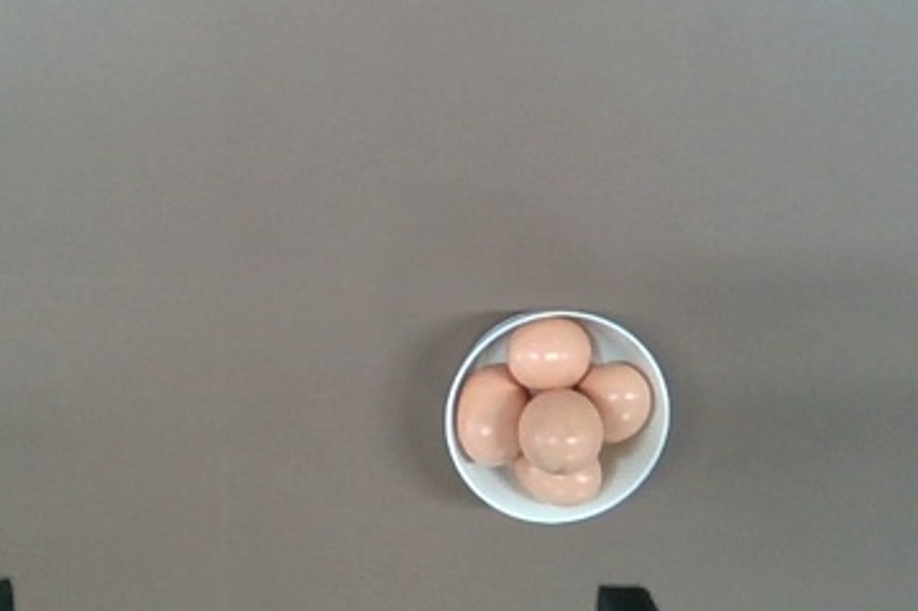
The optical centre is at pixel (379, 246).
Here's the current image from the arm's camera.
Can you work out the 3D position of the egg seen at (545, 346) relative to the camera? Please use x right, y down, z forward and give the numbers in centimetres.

(8.7, 5.2, 51.6)

